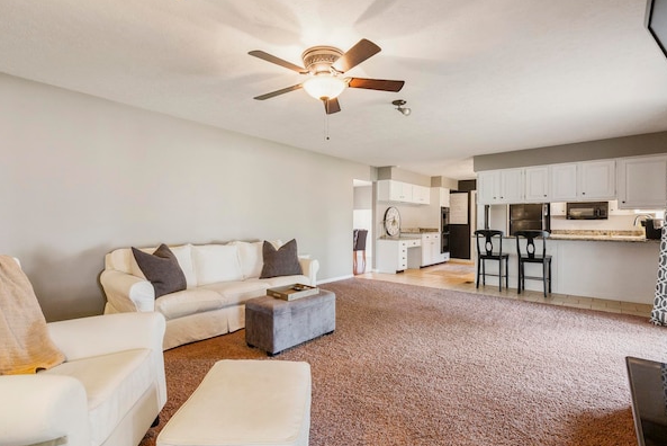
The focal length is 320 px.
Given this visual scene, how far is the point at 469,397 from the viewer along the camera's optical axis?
2209mm

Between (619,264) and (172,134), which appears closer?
(172,134)

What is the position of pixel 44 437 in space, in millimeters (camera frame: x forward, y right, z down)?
(1011, -923, 684)

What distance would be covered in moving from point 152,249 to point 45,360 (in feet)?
6.93

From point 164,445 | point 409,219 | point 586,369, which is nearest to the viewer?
point 164,445

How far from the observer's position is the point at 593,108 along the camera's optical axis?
11.8 feet

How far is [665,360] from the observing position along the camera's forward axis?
280cm

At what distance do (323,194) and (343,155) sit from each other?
856mm

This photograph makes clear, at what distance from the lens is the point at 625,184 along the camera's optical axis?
15.7ft

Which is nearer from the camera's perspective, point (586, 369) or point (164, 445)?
point (164, 445)

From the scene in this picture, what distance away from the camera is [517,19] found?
2.03 meters

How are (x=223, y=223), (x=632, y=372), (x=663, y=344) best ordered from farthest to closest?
(x=223, y=223)
(x=663, y=344)
(x=632, y=372)

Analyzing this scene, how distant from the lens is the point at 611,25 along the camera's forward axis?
208cm

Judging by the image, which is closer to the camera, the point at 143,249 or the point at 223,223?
the point at 143,249

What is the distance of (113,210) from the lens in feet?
11.2

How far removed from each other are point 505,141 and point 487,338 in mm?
3175

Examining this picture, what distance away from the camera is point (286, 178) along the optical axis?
530cm

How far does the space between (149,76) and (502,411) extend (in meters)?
3.75

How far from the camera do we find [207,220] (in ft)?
14.0

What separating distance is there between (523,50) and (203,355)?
358cm

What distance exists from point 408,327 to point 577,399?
1665 mm

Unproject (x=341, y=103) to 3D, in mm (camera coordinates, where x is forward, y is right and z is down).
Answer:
(3448, 83, -1281)

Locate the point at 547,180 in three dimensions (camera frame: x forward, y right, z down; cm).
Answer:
(543, 358, -71)
